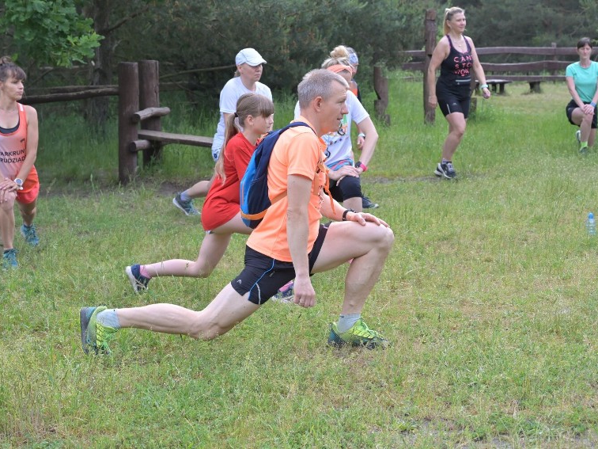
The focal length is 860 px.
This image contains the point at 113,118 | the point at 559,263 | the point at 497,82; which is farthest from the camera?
the point at 497,82

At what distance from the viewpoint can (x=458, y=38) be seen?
34.4 ft

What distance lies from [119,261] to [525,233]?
3614 mm

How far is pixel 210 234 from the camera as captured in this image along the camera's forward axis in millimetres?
5963

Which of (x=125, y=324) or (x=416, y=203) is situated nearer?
(x=125, y=324)

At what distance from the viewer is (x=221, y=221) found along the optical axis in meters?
5.75

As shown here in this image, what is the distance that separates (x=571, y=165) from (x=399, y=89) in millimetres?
9714

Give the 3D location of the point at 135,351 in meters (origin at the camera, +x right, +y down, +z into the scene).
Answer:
(-0.96, 0.74, 5.07)

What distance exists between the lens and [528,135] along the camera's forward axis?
13.9m

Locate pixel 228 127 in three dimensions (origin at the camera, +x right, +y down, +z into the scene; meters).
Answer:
(-0.47, -0.65, 5.77)

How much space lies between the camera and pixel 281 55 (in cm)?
1338

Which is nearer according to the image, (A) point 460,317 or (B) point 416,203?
(A) point 460,317

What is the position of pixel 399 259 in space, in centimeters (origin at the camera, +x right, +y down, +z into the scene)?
(82, 28, 700)

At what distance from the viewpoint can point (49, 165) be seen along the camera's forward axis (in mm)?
11946

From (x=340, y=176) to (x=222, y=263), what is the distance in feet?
4.06

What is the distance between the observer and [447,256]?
711cm

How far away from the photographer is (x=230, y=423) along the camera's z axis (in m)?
4.07

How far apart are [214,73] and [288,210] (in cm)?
1053

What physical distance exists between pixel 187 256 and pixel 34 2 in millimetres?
3592

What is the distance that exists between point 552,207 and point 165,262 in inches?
169

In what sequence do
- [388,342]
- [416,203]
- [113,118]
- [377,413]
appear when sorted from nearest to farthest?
[377,413]
[388,342]
[416,203]
[113,118]

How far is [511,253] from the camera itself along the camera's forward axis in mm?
7066
